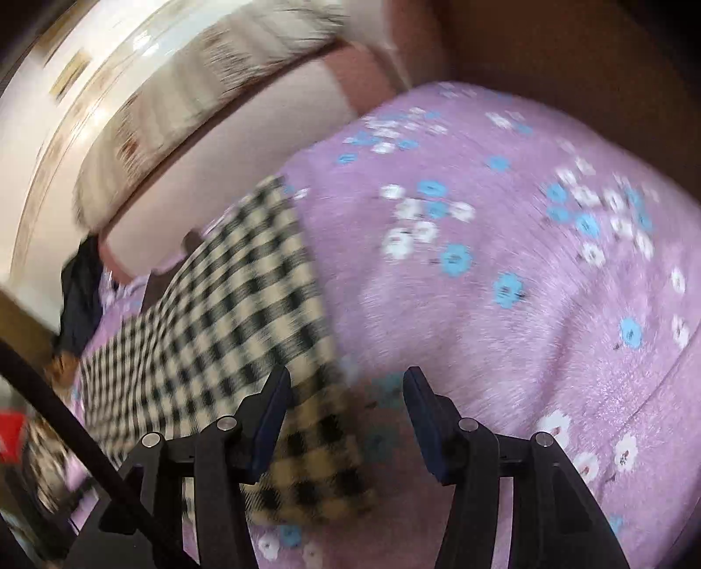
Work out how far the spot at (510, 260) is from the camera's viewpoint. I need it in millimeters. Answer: about 151 millimeters
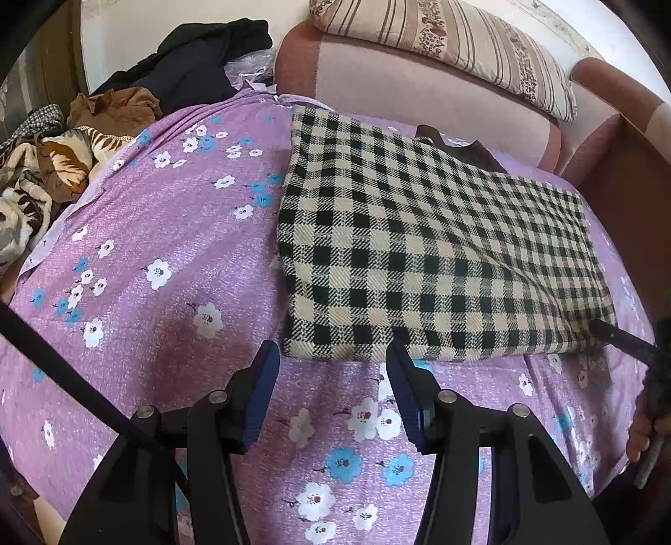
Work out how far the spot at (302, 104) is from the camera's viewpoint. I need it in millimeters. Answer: about 471 millimeters
